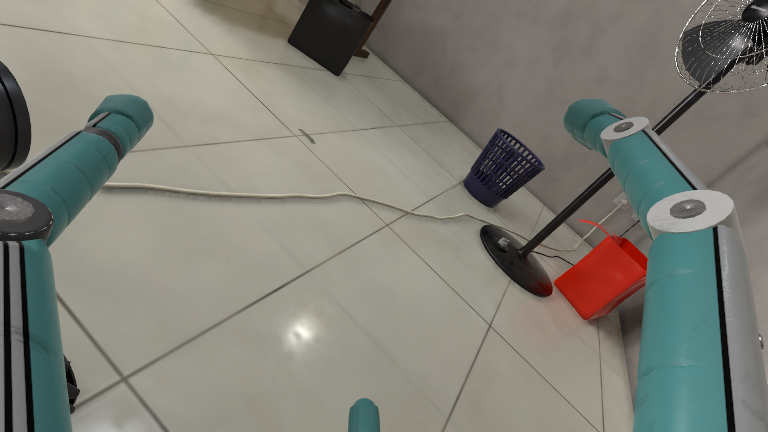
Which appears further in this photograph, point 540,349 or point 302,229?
point 540,349

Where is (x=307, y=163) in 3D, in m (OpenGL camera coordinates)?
(-0.221, 0.152, -1.222)

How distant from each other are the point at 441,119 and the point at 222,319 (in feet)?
7.247

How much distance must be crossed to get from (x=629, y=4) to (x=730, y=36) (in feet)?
3.866

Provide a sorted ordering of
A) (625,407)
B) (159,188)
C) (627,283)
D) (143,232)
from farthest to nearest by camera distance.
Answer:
(627,283)
(625,407)
(159,188)
(143,232)

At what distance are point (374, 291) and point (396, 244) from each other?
24.2 cm

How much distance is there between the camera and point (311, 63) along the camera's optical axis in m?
1.916

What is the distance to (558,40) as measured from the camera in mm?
2392

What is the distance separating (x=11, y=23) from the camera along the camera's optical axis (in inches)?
35.34

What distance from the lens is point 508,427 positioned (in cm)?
90.7

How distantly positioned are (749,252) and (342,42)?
1780 millimetres

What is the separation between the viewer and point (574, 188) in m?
2.530

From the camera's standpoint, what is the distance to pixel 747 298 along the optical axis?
0.210 ft

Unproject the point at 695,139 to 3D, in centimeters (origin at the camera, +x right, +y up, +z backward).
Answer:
(164.0, 40.3, -222.8)

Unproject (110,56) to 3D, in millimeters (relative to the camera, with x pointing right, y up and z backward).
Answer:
(-663, 386, -1025)

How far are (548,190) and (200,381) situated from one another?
2.402 metres

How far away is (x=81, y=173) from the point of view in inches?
3.85

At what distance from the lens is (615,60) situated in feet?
7.543

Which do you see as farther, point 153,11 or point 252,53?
point 252,53

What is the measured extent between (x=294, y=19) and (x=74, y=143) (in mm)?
2461

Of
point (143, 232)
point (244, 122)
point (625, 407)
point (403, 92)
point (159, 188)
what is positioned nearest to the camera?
point (143, 232)

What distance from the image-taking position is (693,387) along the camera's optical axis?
0.176 ft

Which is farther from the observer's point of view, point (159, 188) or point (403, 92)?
point (403, 92)
